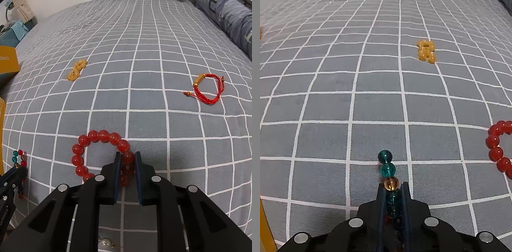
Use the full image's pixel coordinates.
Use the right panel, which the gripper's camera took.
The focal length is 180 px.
[request] How far into the scene is the spot at pixel (340,181), counting from the camera? No need to be exact.
[reply] 13 cm
[request] How far into the scene is the spot at pixel (330,5), counting from the camera? No need to be exact.
[reply] 38 cm
[request] How far into the scene is the spot at pixel (347,166), counting from the camera? No need to be exact.
[reply] 14 cm
